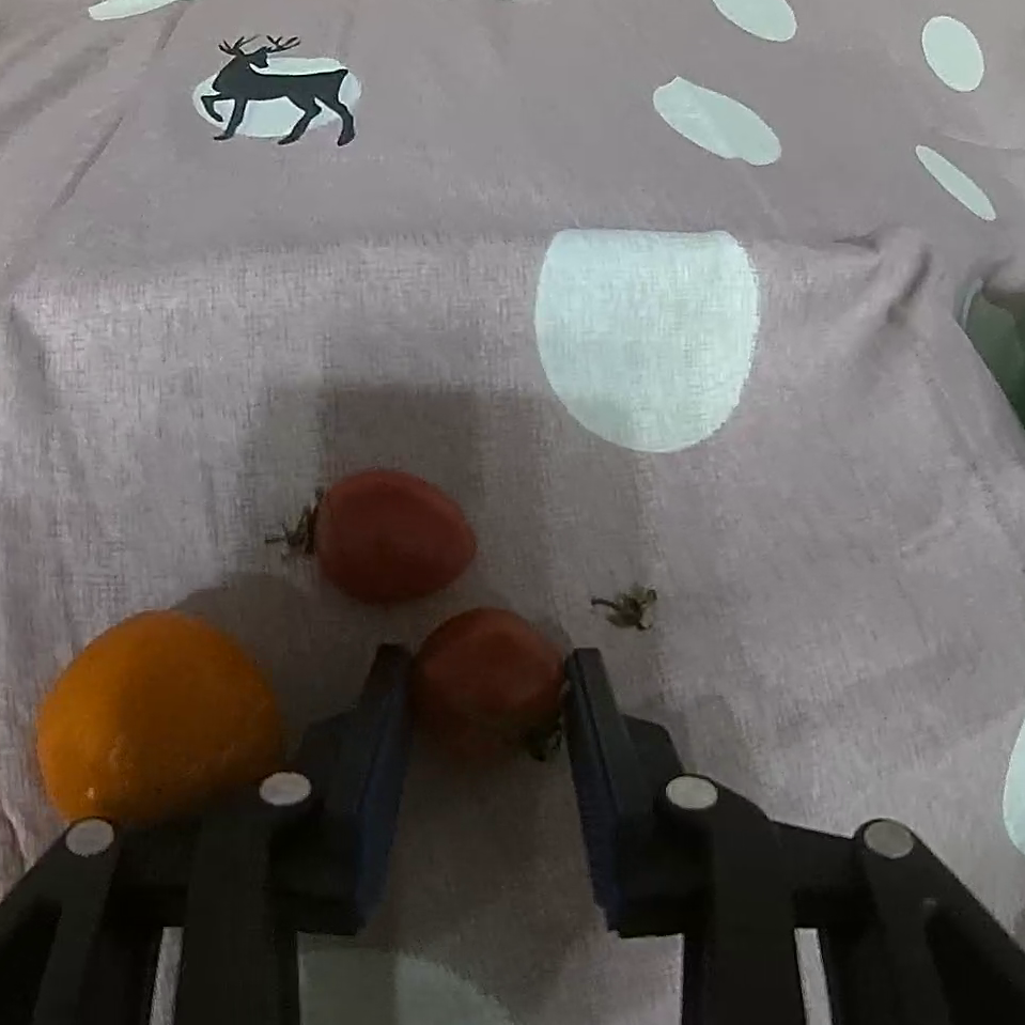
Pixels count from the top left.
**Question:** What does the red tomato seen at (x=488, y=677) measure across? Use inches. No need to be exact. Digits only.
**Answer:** 1

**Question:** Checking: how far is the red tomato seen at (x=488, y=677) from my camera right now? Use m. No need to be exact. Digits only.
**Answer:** 0.11

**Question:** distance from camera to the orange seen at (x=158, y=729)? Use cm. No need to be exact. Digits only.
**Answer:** 8

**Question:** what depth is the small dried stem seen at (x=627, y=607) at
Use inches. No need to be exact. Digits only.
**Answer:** 6

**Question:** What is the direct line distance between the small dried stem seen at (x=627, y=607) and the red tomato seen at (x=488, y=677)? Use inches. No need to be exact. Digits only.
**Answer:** 2

